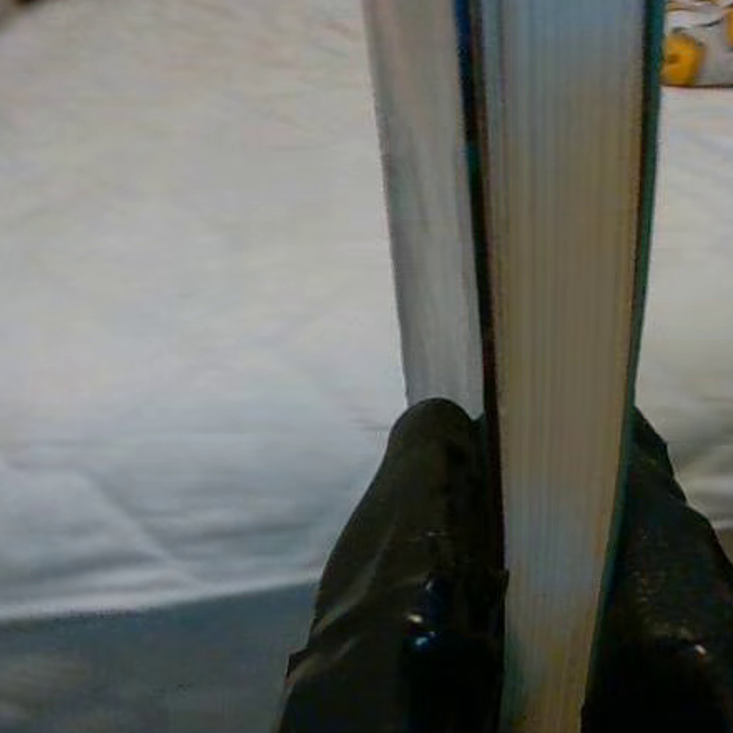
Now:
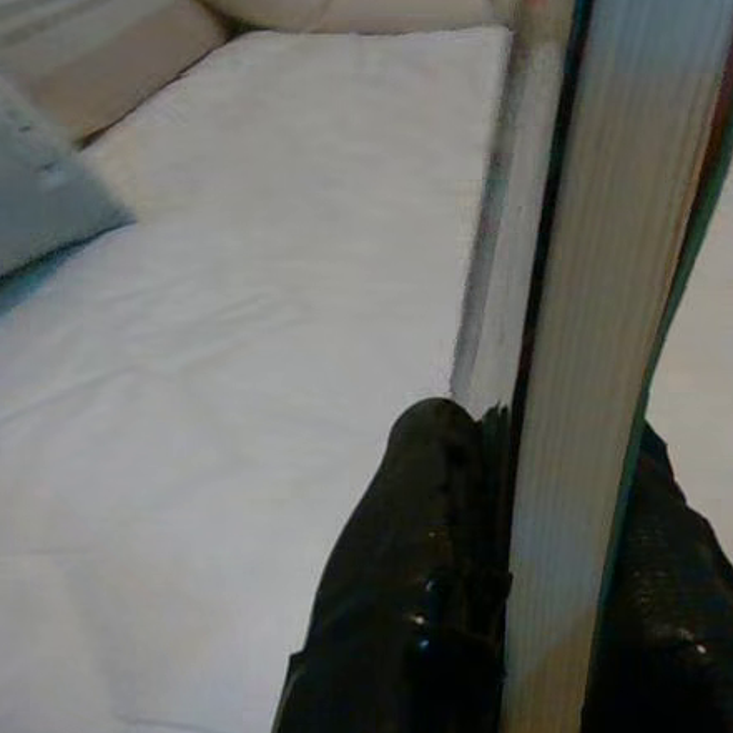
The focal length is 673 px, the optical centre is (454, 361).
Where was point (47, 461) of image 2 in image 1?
out of view
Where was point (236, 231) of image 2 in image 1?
[47, 151]
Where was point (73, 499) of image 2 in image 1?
out of view
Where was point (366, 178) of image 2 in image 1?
[164, 100]
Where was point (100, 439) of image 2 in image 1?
out of view
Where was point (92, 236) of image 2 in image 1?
out of view
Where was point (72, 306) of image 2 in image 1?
out of view
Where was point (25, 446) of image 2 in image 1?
out of view
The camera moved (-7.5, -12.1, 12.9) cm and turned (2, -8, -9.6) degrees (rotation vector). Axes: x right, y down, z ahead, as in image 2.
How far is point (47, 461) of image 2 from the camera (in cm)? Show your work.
Same point in image 1: out of view, so can't triangulate
Estimated depth ≈ 34.0 cm
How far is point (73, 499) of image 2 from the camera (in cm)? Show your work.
Same point in image 1: out of view, so can't triangulate
Estimated depth ≈ 32.2 cm
